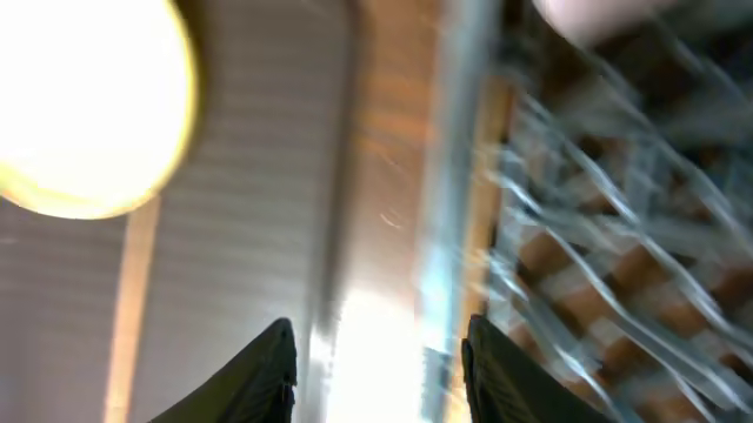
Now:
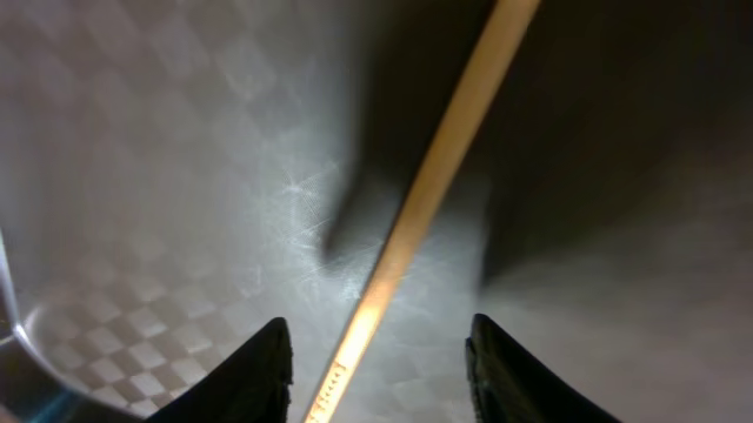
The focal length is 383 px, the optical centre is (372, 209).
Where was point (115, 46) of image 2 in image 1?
[37, 296]
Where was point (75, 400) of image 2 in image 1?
out of view
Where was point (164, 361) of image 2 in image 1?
out of view
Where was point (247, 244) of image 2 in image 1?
[80, 361]
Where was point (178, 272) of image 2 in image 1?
[55, 379]
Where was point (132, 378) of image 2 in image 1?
out of view
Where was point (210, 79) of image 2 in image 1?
[65, 302]
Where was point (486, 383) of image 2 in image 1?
on the gripper
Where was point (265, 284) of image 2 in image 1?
[88, 378]
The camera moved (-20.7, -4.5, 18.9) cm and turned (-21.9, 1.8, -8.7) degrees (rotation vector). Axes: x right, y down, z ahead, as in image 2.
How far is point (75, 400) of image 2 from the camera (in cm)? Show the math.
Match in image 1: out of view, so can't triangulate
Depth by eye ≈ 16.3 cm
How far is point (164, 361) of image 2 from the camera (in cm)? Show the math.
Match in image 1: out of view, so can't triangulate
Depth by eye ≈ 14.2 cm
